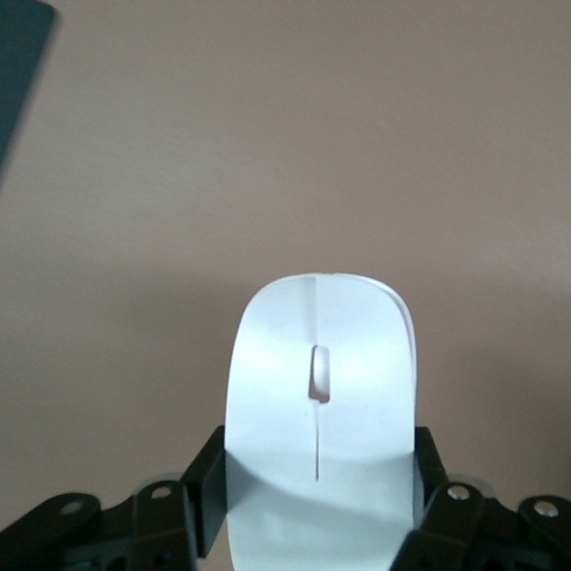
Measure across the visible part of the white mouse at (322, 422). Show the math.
Actual span ≈ 5.6 cm
Opposite edges: (226, 422), (413, 422)
Span in the image = 413 - 226 = 187 px
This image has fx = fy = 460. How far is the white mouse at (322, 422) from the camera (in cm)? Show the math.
Depth = focal length × actual span / span in the image = 460 × 5.6 / 187 = 13.8 cm
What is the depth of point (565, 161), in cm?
31.8
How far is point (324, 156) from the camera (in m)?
0.339
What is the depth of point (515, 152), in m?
0.322
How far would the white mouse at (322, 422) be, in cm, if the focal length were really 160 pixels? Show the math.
Depth = focal length × actual span / span in the image = 160 × 5.6 / 187 = 4.8 cm
